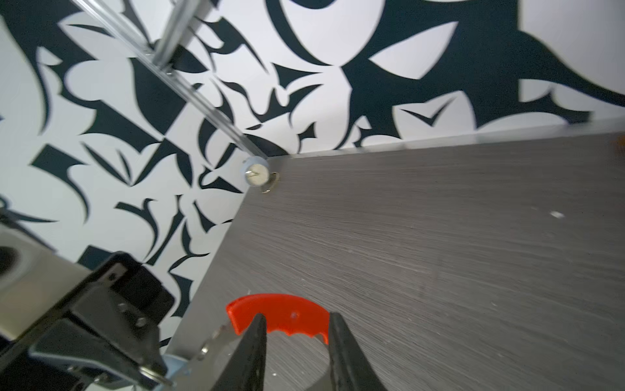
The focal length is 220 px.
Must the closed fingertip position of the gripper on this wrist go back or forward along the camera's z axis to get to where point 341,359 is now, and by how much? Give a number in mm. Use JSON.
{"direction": "back", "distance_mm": 27}

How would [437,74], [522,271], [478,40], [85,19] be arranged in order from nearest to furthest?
[522,271]
[478,40]
[437,74]
[85,19]

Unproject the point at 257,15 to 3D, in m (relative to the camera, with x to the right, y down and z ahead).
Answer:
(-0.071, -0.300, 0.383)

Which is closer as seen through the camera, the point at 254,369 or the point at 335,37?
the point at 254,369

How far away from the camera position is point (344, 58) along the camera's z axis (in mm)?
381

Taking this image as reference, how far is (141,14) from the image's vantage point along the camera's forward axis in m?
0.497

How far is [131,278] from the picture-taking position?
193 millimetres

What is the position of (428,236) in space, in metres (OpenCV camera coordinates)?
(0.197, 0.054, 0.330)

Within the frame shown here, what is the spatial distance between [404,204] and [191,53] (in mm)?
588

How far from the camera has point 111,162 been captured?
580mm

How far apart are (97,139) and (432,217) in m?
0.773

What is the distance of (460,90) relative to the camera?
33.6 centimetres

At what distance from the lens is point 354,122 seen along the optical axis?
0.498 m

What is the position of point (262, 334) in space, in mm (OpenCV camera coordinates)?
(-14, 50, 85)

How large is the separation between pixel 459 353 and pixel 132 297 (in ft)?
1.132

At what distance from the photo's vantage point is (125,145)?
0.597m

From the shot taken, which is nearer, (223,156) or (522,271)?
(522,271)

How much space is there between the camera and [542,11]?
23.5 centimetres

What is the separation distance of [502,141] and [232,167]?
2.393ft

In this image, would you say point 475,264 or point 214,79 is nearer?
point 475,264

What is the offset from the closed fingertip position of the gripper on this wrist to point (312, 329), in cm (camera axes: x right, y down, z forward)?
(1.2, 4.9, 8.3)

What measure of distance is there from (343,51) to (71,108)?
0.640 metres

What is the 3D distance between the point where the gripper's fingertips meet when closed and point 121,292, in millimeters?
176

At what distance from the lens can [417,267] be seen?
320mm

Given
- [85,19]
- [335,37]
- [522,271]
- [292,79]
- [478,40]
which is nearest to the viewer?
[522,271]

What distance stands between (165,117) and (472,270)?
789 mm

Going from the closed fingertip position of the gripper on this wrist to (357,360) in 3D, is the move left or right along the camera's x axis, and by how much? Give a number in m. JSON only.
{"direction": "right", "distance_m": 0.019}
